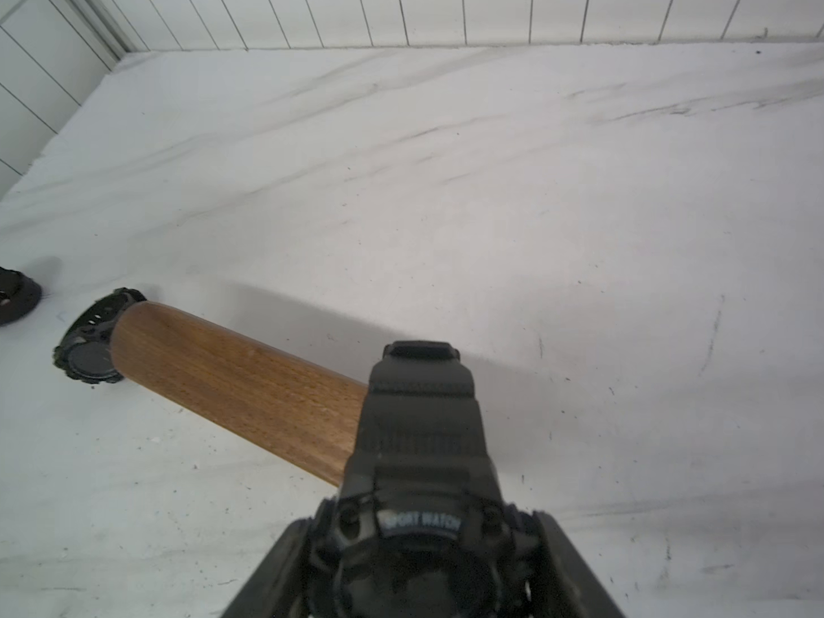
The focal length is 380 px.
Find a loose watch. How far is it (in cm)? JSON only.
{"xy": [88, 351], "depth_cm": 30.9}
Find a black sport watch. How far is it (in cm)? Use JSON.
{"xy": [407, 577], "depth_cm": 7.2}
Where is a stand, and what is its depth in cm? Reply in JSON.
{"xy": [238, 389], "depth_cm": 21.2}
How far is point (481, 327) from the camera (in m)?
0.287
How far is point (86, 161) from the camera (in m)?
0.497
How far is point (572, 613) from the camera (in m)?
0.061
